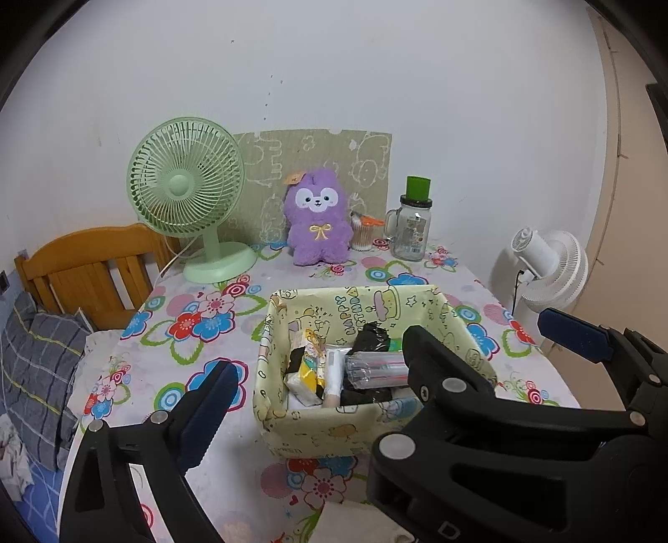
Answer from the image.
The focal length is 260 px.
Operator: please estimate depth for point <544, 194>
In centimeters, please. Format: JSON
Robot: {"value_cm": 64.6}
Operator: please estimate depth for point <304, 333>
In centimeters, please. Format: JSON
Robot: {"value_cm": 27.4}
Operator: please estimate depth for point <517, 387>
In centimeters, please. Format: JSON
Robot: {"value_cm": 26.4}
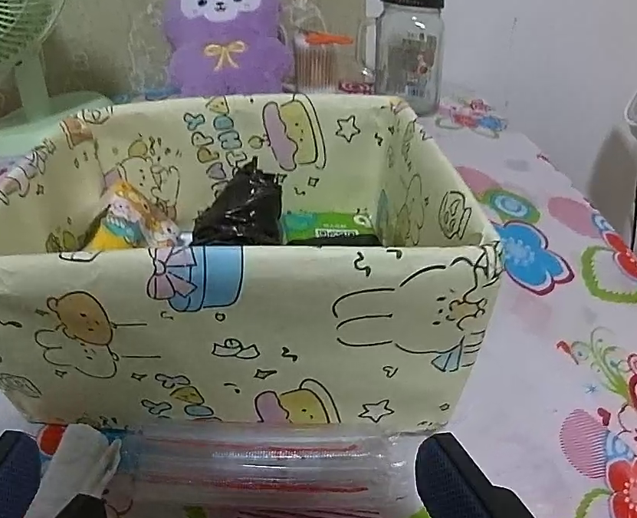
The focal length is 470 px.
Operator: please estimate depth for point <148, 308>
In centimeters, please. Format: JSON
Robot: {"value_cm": 13.3}
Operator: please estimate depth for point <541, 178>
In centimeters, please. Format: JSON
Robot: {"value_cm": 40.8}
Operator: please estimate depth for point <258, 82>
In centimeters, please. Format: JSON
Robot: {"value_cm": 47.9}
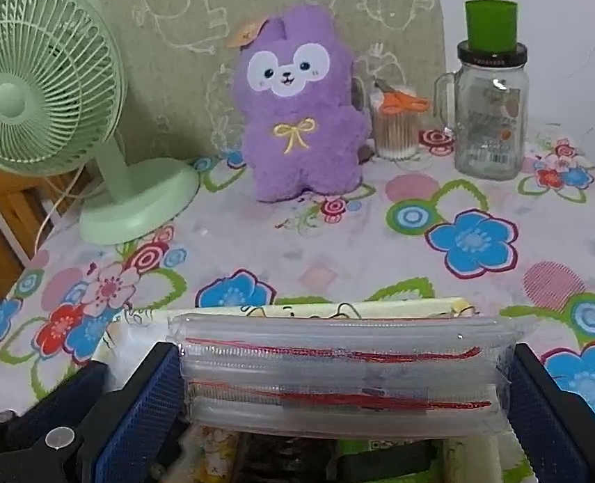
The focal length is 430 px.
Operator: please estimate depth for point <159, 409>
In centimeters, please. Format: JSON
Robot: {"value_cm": 9.6}
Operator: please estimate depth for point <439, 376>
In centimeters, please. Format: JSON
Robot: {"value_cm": 9.9}
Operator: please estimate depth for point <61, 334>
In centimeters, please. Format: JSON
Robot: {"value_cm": 36.9}
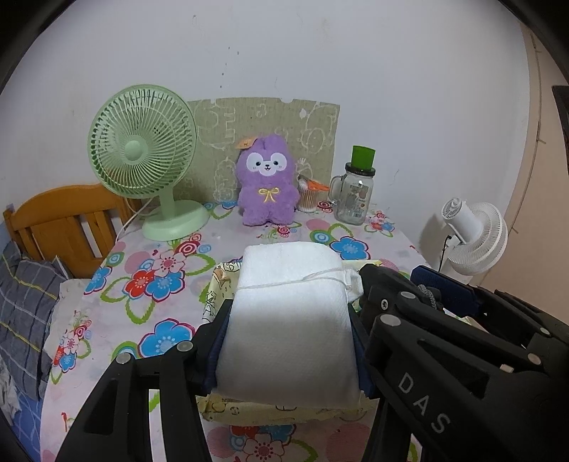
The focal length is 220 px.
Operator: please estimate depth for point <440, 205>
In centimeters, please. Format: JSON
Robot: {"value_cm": 68.5}
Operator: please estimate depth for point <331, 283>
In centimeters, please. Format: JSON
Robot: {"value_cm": 10.5}
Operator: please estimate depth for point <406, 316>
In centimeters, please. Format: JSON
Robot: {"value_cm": 6.9}
